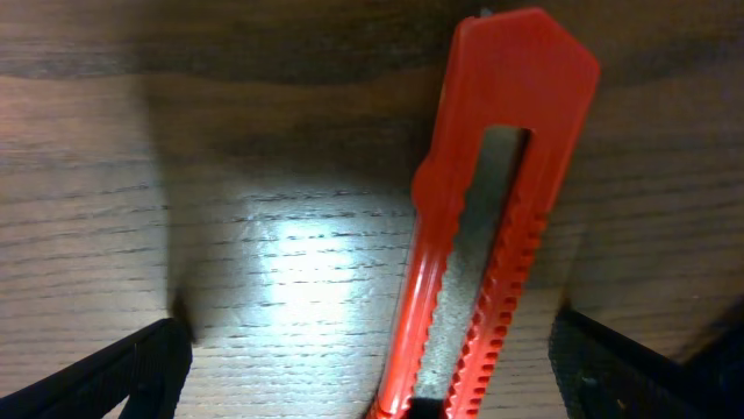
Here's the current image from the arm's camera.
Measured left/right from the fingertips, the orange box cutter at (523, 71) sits 2.6 cm to the right.
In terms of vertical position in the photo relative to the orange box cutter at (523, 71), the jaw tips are further down.
